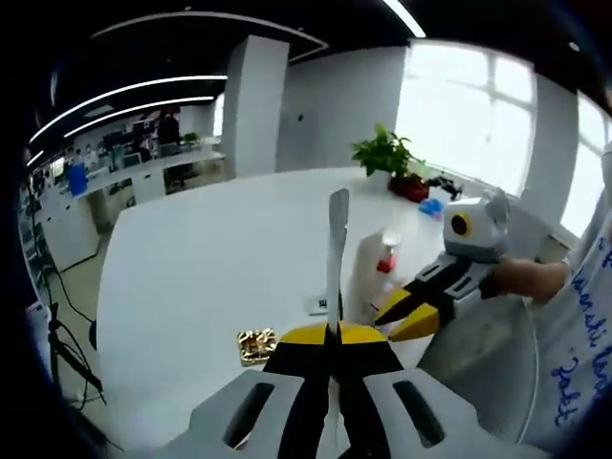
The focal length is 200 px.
- Between point (396, 295) and the tube located at (386, 261), how much farther out is the latter?
- Approximately 77mm.
- Order the small flat sachet located at (318, 304) and the white table located at (201, 258) by distance to the camera: which is closest?
- The small flat sachet.
- i need the depth for the potted plant located at (382, 153)
- Approximately 1020mm.
- Which is at a greater distance from the camera, point (361, 333) or point (372, 188)?
- Point (372, 188).
- Order point (238, 269) and point (352, 129) by distance to the camera: which is closest?
- Point (238, 269).
- closest to cam between point (259, 67) and point (243, 356)?
- Point (243, 356).
